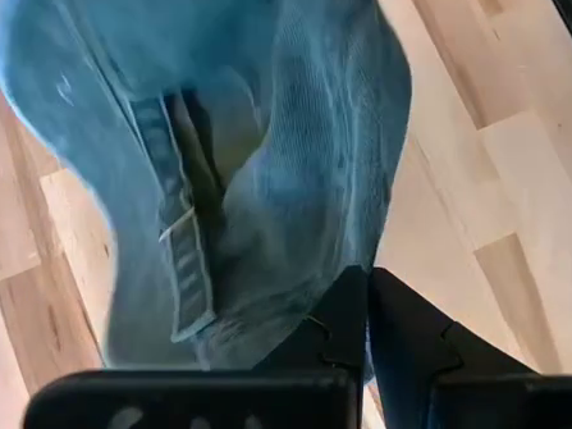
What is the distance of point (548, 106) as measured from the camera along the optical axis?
25.7 cm

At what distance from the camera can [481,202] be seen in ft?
0.82

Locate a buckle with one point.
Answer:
[173,227]

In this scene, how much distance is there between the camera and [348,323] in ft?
0.24

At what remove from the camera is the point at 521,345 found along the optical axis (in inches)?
9.32

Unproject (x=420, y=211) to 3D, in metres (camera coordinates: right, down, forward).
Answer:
(0.084, -0.002, 0.252)

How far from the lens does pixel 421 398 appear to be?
0.205ft

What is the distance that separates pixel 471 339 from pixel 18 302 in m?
0.27

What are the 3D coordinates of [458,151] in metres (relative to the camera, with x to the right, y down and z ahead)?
(0.111, -0.041, 0.256)

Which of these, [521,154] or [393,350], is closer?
[393,350]

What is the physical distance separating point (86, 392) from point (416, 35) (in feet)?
0.95

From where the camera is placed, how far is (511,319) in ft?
0.79

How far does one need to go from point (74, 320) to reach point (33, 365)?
3.2cm

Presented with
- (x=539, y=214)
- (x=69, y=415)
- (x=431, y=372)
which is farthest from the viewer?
(x=539, y=214)

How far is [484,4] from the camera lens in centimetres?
27.1

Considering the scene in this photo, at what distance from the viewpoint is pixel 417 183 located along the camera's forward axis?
10.03 inches

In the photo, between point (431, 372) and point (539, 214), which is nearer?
point (431, 372)

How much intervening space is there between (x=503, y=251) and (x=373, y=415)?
12.8 centimetres
